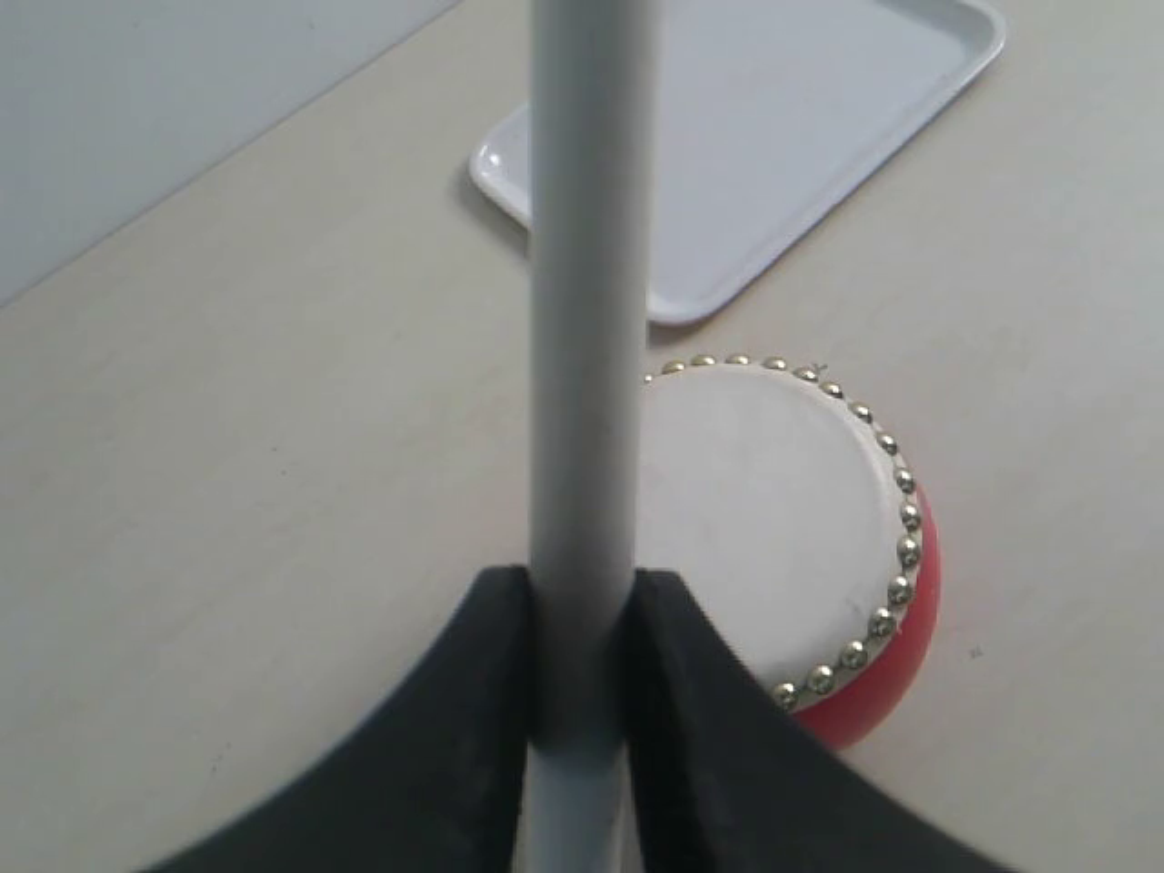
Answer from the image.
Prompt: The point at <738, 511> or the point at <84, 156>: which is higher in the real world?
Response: point at <738, 511>

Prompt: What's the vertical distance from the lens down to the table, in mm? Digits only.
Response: 372

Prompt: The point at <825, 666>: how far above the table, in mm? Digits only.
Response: 102

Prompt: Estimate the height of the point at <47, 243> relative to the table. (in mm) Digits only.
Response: 21

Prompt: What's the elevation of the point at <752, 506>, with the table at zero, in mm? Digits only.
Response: 107

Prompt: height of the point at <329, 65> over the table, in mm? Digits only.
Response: 16

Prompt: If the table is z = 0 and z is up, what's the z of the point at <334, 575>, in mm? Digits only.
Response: 0

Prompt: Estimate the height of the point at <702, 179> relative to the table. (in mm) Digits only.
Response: 0

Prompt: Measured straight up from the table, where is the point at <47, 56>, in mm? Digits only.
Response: 115

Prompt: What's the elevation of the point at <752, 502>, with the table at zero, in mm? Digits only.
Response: 107

